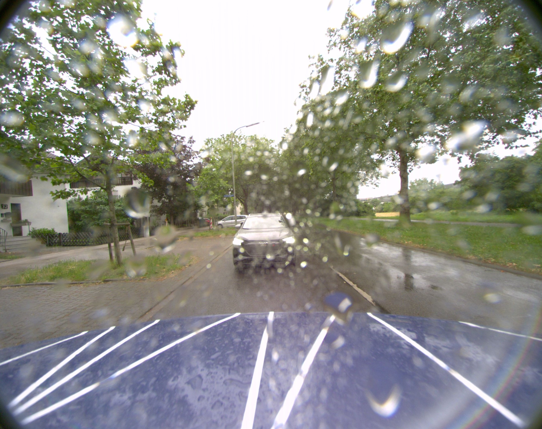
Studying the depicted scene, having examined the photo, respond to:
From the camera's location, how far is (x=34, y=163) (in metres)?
3.78

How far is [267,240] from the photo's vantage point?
207 inches

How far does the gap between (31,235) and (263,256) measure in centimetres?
1647

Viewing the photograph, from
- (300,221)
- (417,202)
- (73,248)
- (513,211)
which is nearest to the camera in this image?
(73,248)

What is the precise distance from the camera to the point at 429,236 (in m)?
8.91

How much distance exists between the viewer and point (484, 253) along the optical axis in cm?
593

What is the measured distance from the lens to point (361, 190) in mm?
40225

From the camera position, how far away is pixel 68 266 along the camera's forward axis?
6.47 meters

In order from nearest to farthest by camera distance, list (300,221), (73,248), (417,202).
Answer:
(73,248), (300,221), (417,202)

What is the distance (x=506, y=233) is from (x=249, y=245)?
11588 millimetres

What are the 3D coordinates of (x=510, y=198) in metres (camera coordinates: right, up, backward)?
(26.86, 2.07, -21.40)

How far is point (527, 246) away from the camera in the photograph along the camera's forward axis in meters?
6.03

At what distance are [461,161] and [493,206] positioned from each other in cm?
2051

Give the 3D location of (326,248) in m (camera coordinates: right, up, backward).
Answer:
(2.54, -1.48, -8.89)

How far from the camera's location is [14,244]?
10.8 m

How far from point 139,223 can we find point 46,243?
10.8 metres

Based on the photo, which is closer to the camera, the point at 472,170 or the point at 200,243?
the point at 200,243

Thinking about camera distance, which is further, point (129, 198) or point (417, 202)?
point (417, 202)

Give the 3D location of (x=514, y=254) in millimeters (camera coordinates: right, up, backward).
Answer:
(6869, -1079, -5384)

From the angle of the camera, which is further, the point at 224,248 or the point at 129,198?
the point at 129,198

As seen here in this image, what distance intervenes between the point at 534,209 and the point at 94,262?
112ft

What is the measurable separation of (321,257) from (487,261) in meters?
4.47

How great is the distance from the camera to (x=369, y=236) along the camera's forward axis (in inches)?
446
